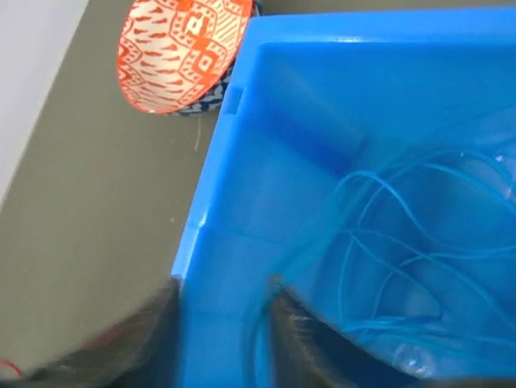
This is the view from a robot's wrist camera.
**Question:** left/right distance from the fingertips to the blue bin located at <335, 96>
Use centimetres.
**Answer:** right by 4.9 centimetres

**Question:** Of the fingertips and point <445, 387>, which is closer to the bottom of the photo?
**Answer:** point <445, 387>

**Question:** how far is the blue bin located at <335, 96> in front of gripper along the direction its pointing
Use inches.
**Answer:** 3.9 inches

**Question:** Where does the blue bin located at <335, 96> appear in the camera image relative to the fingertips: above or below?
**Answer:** above

